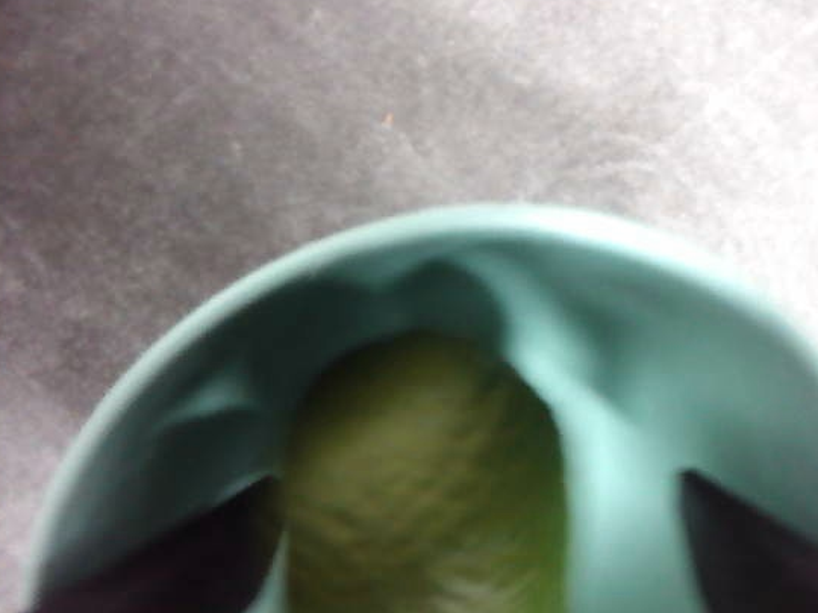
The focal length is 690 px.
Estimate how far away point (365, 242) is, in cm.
10.7
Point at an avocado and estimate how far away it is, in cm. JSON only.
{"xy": [421, 515], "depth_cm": 10.0}
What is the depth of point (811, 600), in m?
0.081
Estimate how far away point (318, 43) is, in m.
0.130
